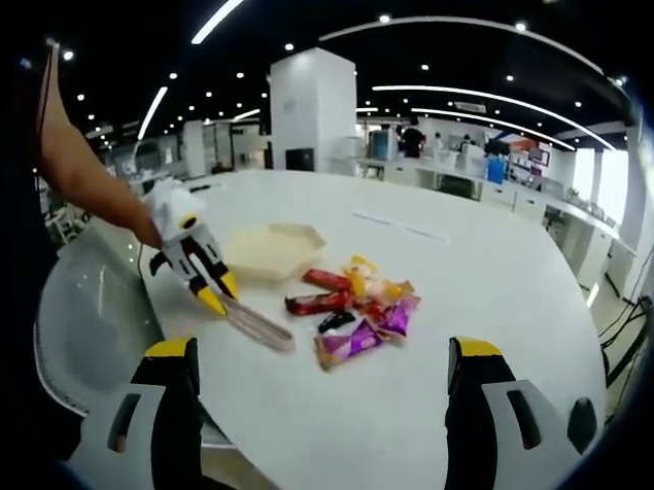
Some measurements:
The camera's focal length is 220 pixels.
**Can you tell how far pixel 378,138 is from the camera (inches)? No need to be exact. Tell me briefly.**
The depth is 95 inches.

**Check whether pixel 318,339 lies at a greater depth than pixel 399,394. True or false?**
true

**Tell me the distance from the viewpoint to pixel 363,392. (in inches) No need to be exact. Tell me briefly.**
About 7 inches from the camera.

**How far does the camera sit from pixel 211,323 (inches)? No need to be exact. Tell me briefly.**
Maybe 10 inches.

